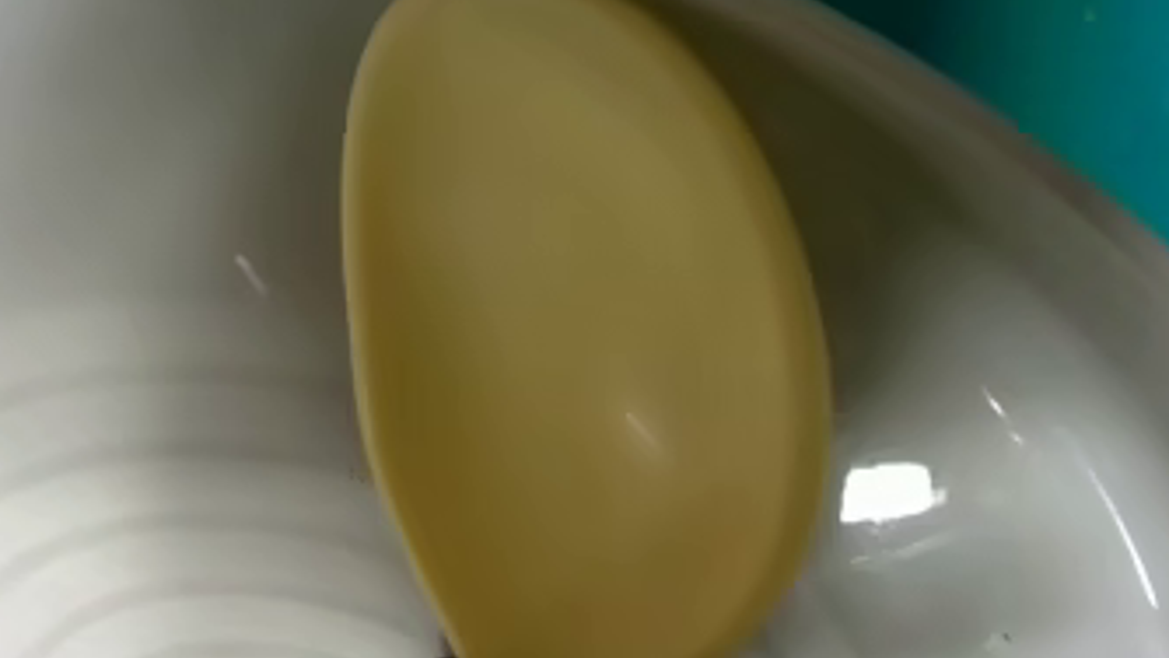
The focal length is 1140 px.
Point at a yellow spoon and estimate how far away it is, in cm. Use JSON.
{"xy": [589, 362], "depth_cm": 7.6}
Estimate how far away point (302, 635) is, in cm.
9.8
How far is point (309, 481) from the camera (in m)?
0.092
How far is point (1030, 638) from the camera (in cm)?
8.9
